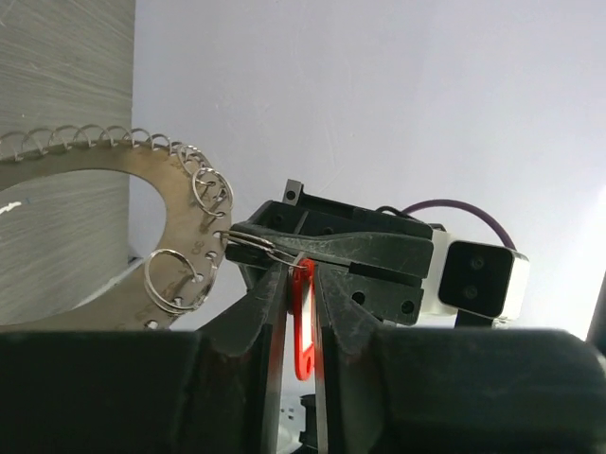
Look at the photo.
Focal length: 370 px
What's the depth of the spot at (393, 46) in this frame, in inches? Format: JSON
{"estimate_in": 25.9}
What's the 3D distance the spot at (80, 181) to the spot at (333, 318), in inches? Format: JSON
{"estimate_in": 19.7}
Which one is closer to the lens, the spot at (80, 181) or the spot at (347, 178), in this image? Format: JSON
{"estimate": "spot at (80, 181)"}
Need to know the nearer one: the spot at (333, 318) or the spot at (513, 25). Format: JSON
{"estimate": "spot at (333, 318)"}
